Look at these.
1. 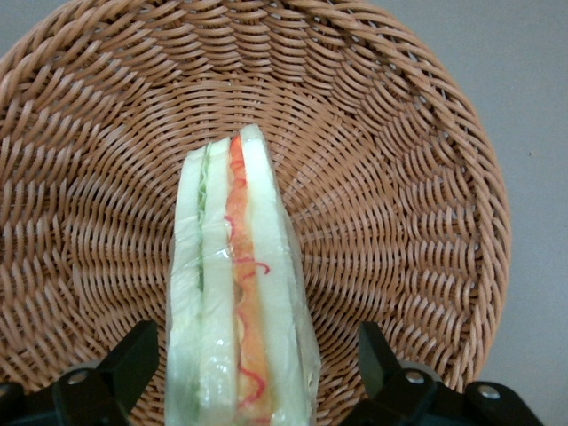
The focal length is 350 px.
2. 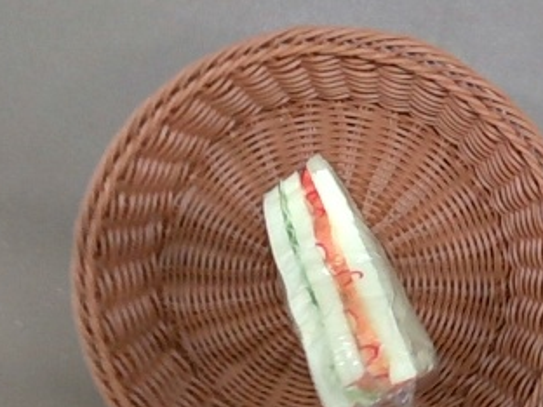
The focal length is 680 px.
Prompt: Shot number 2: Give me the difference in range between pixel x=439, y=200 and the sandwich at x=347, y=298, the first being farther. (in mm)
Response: 72

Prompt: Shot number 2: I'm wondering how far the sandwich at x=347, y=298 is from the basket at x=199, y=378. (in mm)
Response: 152

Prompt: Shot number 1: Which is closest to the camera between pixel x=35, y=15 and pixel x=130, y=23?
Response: pixel x=130, y=23

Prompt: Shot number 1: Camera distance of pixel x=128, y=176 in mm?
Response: 209

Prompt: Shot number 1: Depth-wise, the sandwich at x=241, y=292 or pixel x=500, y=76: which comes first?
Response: sandwich at x=241, y=292

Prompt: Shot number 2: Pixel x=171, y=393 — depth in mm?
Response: 428

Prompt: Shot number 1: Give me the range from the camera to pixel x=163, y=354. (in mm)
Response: 225

